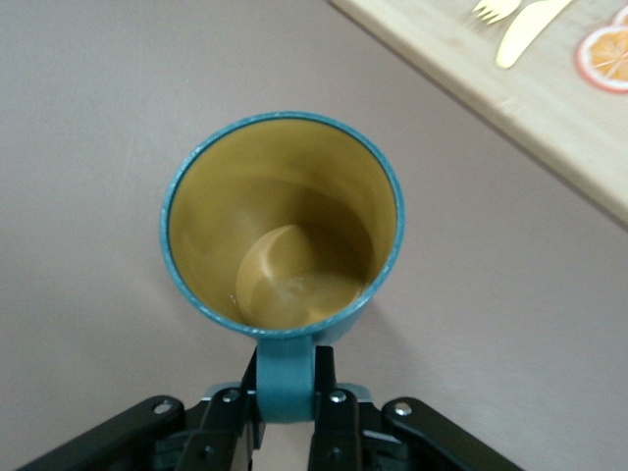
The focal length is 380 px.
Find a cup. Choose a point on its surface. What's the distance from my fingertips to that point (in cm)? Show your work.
Where the fingertips would meet: at (293, 383), depth ≈ 16.4 cm
Cup: at (282, 223), depth ≈ 19.8 cm
Forward = object depth − fingertip depth = 19.8 − 16.4 = 3.4 cm
Right of the fingertips ≈ -0.8 cm
Down from the fingertips ≈ -7.1 cm
Straight-line distance = √(forward² + right² + down²) = √(3.4² + (-0.8)² + (-7.1)²) = 7.9 cm
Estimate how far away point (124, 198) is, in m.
0.272
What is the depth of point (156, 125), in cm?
29.3
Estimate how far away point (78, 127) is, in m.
0.293
